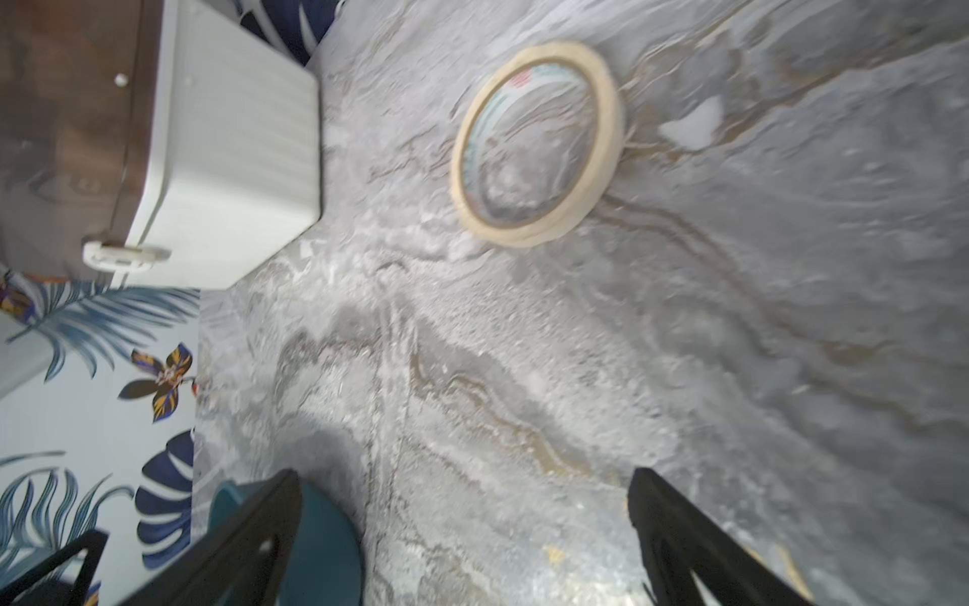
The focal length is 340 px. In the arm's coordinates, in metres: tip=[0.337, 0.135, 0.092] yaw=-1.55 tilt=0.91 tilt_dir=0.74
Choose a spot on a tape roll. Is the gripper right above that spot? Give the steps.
Tape roll: pixel (570, 55)
Going straight down, the gripper lands at: (587, 440)
Error right in the picture: about 0.009 m (measured parallel to the ground, though from here the point appears left of the landing spot)
Error up in the picture: about 0.170 m
Picture right, in the arm's axes = (cos(yaw), sin(yaw)) = (cos(-1.55), sin(-1.55)) = (0.021, -1.000)
Picture up, in the arm's axes = (-sin(yaw), cos(yaw)) = (1.000, 0.021)
Move = error right * picture right + error up * picture up = 0.009 * (0.021, -1.000) + 0.170 * (1.000, 0.021) = (0.170, -0.005) m
New position = tip + move = (0.337, 0.135) + (0.170, -0.005) = (0.507, 0.130) m
Distance to move = sqrt(0.170^2 + (-0.005)^2) = 0.170 m
Lined up (within 0.02 m)? 0.170 >= 0.02, so no
